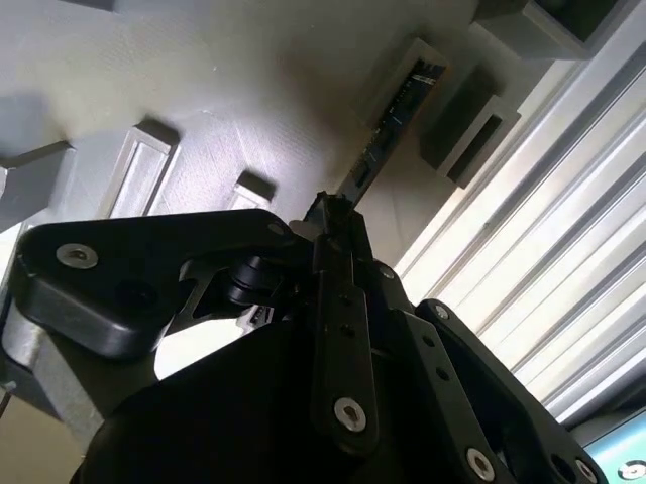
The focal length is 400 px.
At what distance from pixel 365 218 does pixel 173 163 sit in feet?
0.300

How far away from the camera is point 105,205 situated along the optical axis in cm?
17.7

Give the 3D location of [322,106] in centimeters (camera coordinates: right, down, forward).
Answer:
(0.0, -5.7, 16.9)

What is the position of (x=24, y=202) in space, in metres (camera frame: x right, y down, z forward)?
(-0.122, -0.016, 0.162)

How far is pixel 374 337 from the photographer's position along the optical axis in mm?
101

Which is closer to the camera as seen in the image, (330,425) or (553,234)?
(330,425)

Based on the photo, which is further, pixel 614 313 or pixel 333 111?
pixel 614 313

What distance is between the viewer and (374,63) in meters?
0.162

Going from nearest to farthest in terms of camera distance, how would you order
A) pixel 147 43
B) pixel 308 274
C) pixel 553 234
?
pixel 308 274 < pixel 147 43 < pixel 553 234

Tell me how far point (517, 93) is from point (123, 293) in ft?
0.560

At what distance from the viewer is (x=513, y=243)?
0.685 ft

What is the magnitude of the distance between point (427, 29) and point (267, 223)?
0.350ft

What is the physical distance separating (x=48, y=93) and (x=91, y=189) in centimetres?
4.2

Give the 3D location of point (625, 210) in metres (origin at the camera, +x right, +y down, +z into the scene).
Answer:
(0.155, -0.016, 0.202)

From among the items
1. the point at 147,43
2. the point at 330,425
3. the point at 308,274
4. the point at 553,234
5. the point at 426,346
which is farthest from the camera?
the point at 553,234

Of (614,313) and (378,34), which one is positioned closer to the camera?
(378,34)

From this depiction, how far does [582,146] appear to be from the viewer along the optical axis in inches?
7.37

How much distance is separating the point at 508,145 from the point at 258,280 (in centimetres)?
14.3

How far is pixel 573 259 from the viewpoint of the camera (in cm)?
21.4

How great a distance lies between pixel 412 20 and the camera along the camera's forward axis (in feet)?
0.510

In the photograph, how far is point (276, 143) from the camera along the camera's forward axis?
175 mm

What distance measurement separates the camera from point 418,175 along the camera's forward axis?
0.183 metres

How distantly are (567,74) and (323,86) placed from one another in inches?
4.24
